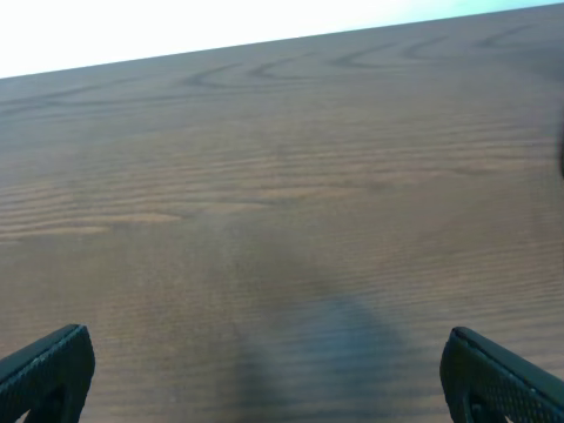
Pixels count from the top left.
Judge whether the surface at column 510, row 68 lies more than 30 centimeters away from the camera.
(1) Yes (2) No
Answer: (1) Yes
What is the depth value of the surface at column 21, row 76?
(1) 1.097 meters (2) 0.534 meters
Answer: (2) 0.534 meters
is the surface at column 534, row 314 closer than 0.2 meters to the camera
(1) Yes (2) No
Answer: (2) No
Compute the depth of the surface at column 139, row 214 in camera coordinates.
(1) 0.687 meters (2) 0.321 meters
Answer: (2) 0.321 meters
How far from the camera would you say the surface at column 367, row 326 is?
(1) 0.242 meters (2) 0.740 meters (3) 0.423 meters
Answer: (1) 0.242 meters
